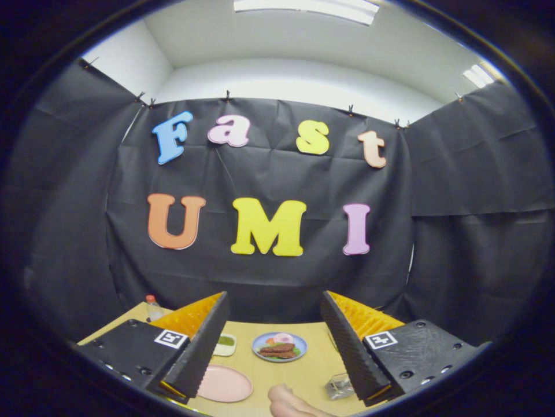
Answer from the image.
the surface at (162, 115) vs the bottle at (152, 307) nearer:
The bottle at (152, 307).
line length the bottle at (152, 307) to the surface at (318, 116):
137.5 centimetres.
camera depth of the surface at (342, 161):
98.0 centimetres.
